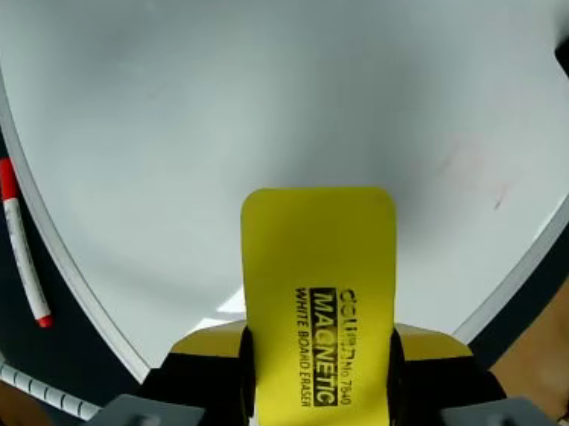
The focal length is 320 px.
Measure the yellow eraser at (320, 303) to the spot at (419, 232), straight line. In cm, please. Reply in plain English.

The estimated distance from the spot at (419, 232) to the yellow eraser at (320, 303) is 12.6 cm.

is the spot at (419, 232) further away than 10 cm from cam

Yes.

At what distance from the camera does the yellow eraser at (320, 303) appear, in cm? Reply in plain English.

The z-distance from the camera to the yellow eraser at (320, 303) is 9.3 cm.

Need depth of the spot at (193, 117) from the camera. In cm, please. Reply in plain English.

The spot at (193, 117) appears at a camera distance of 19.6 cm.

